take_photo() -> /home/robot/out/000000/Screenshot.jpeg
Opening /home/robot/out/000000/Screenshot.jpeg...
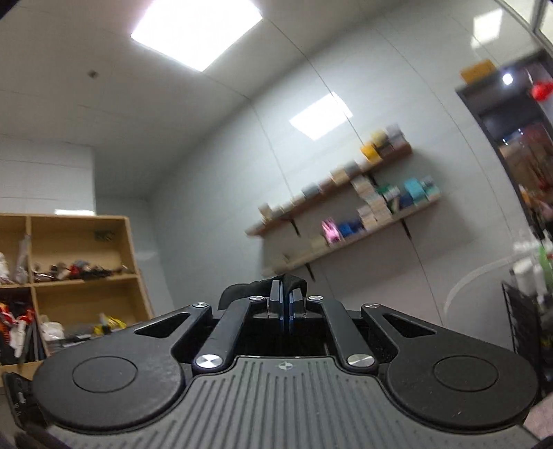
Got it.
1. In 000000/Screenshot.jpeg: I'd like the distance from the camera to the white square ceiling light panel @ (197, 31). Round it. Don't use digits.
four feet
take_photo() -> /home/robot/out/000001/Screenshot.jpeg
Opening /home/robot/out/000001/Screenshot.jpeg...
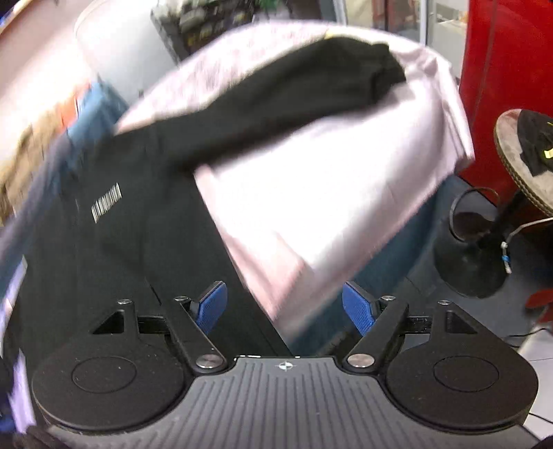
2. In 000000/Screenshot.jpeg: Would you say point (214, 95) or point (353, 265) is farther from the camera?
point (214, 95)
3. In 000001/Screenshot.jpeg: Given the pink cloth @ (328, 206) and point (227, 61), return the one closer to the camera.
the pink cloth @ (328, 206)
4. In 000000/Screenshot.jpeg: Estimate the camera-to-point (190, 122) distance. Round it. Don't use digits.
seven feet
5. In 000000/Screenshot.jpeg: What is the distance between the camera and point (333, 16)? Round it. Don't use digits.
five feet
